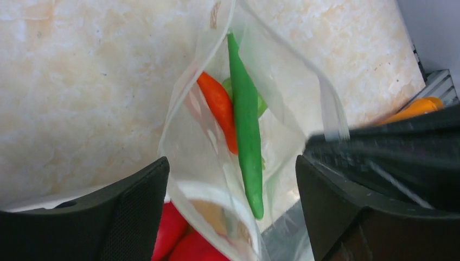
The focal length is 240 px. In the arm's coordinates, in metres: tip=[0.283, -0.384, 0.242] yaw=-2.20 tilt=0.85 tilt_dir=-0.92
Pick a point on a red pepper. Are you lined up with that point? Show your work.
Red pepper: pixel (173, 228)
Where the gripper would land if lowered straight down: (192, 136)
Gap right in the picture ≈ -0.032 m
Gap up in the picture ≈ -0.085 m
Picture right, in the arm's axes = (cos(yaw), sin(yaw)) = (cos(-2.20), sin(-2.20)) = (-0.589, -0.808)
Picture up, in the arm's axes = (-sin(yaw), cos(yaw)) = (0.808, -0.589)
Move = gap right × picture right + gap up × picture up = -0.032 × (-0.589, -0.808) + (-0.085) × (0.808, -0.589) = (-0.050, 0.076) m
Target = tip + move = (0.283, -0.384) + (-0.050, 0.076) = (0.233, -0.308) m
Distance to move = √((-0.050)² + 0.076²) = 0.091 m
Lined up (within 0.02 m)? 0.091 ≥ 0.02, so no
